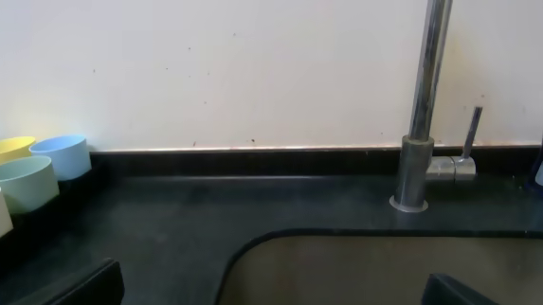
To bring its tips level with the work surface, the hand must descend 16.9 cm.
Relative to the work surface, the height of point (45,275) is 0.0 cm.
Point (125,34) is 23.1 cm above the work surface.
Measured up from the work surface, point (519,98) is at 11.0 cm.
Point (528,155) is 2.7 cm above the work surface.
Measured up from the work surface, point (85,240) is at 0.0 cm.
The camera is 24.4 cm above the work surface.
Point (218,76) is 16.3 cm above the work surface.
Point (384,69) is 16.1 cm above the work surface.
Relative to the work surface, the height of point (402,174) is 4.7 cm.
